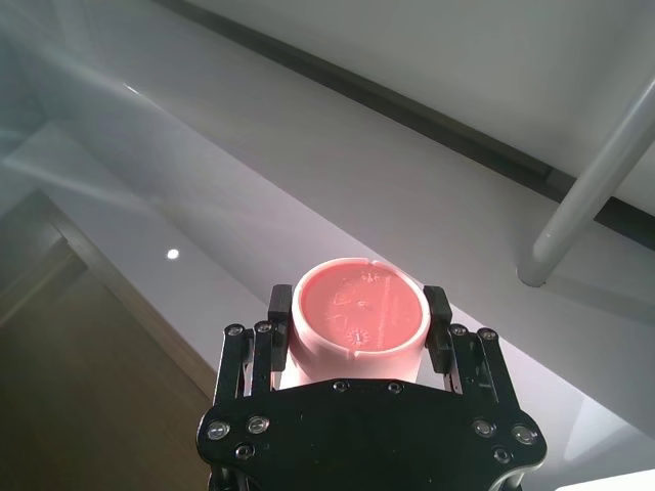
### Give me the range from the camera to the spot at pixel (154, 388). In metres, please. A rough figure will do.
The depth is 1.21 metres.

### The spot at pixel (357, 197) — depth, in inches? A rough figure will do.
31 inches or so.

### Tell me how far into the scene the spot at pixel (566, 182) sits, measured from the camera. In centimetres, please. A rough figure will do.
Roughly 83 centimetres from the viewpoint.

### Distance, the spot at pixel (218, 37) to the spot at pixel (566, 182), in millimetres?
Best guess: 1051 millimetres.

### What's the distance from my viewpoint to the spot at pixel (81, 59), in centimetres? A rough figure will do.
Close to 114 centimetres.

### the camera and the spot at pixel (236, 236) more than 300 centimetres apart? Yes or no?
No

